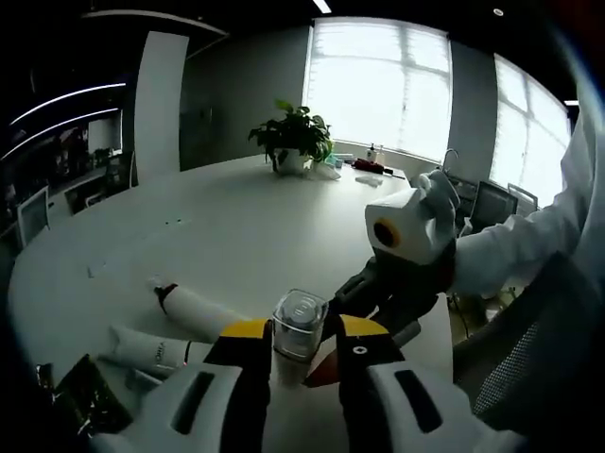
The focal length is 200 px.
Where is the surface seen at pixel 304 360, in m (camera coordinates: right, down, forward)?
(-0.001, 0.088, 0.109)

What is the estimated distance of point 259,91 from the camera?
224.1 centimetres

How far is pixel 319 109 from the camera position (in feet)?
7.059

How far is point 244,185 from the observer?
72.2 cm

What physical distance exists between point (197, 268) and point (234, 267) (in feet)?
0.221

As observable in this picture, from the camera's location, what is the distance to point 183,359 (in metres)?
0.131

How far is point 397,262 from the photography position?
16.3cm

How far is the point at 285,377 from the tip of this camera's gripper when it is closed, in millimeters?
75

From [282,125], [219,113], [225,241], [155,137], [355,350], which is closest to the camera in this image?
[355,350]

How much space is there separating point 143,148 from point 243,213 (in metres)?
2.525

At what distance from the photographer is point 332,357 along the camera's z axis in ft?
0.418

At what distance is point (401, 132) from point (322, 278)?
7.338 ft

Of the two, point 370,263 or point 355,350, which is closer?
point 355,350

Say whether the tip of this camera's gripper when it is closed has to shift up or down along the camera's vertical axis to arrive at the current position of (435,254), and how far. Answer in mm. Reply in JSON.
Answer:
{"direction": "up", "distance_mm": 30}

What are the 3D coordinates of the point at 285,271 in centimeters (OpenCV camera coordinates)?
(-3.4, 7.2, 31.6)

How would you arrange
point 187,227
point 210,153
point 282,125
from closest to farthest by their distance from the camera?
point 187,227
point 282,125
point 210,153

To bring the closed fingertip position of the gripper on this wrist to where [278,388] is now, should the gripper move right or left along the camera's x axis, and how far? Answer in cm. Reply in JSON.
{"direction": "left", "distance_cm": 2.5}

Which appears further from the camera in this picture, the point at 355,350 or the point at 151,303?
the point at 151,303

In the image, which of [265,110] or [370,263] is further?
[265,110]

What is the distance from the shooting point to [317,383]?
0.114 meters

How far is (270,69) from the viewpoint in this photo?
2.067 metres

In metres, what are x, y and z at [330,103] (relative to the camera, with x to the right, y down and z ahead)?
(0.294, -1.493, 2.076)

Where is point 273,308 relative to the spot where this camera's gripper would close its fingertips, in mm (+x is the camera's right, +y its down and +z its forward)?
(-40, 57, 121)

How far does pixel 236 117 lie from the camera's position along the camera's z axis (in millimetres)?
2497

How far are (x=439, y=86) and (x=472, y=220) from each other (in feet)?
5.217

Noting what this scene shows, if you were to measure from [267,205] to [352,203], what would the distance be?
0.893 ft

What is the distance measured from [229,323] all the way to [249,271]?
137 millimetres
